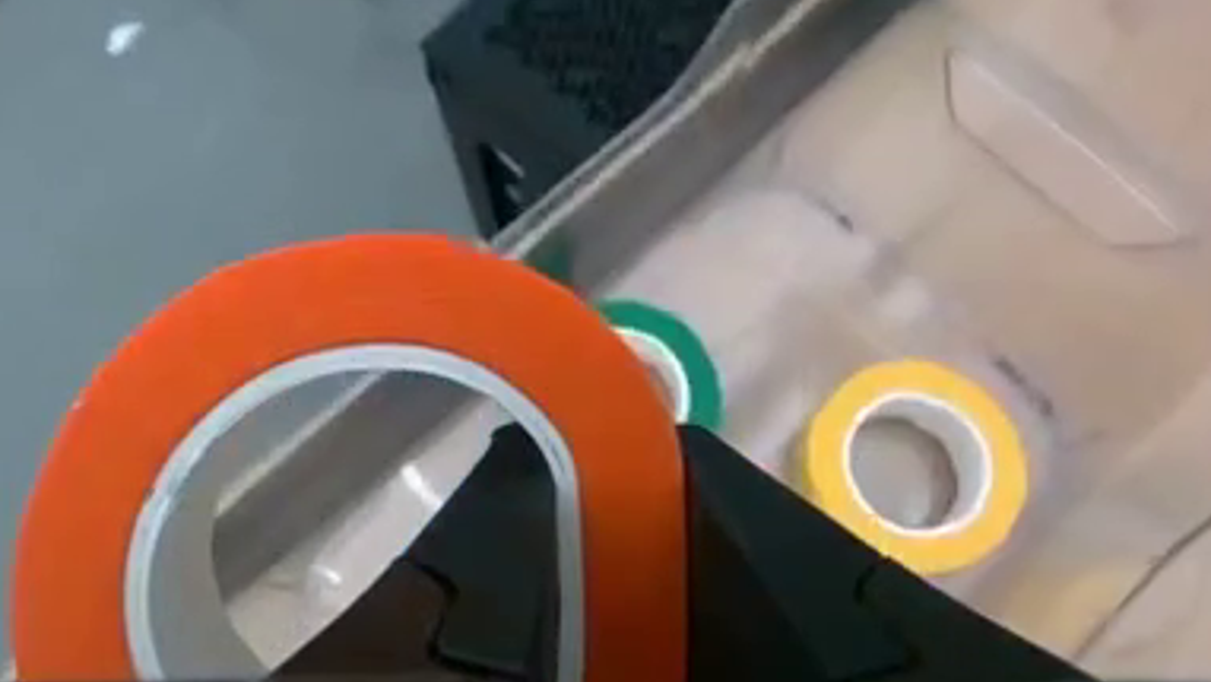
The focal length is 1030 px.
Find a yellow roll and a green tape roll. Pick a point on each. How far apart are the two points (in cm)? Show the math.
Yellow roll: pixel (924, 394), depth ~ 30.3 cm
Green tape roll: pixel (692, 363), depth ~ 31.7 cm
Gap across the image ~ 6.7 cm
Depth gap = 31.7 - 30.3 = 1.4 cm
Total distance = sqrt(gap across the image**2 + depth gap**2) = sqrt(6.7**2 + 1.4**2) = 6.8 cm
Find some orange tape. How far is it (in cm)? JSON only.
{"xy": [359, 290], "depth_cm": 9.7}
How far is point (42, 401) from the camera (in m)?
1.28
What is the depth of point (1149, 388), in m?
0.33
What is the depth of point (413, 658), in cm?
6.1
